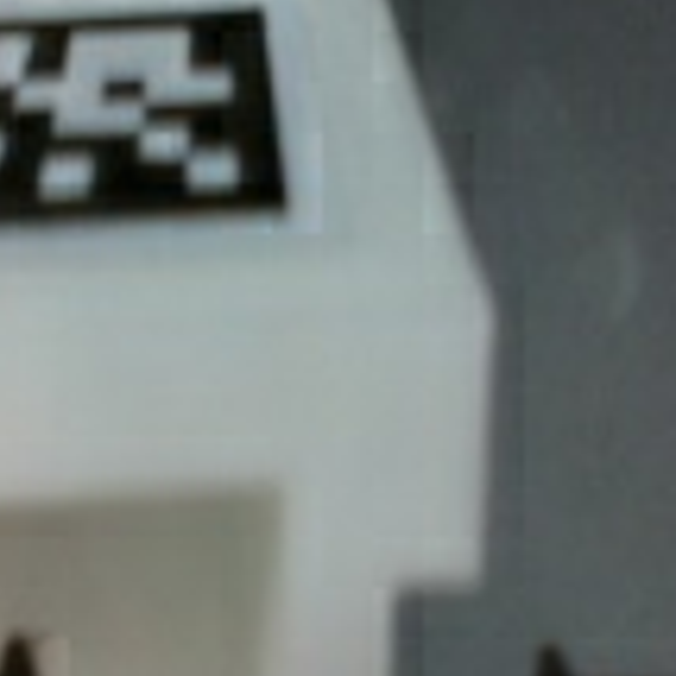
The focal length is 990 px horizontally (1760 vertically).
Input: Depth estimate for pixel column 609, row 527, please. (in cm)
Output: 16.1 cm.
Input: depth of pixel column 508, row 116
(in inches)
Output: 5.5 in.
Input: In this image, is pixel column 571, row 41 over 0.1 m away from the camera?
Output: Yes.
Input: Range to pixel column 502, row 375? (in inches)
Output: 5.9 in.
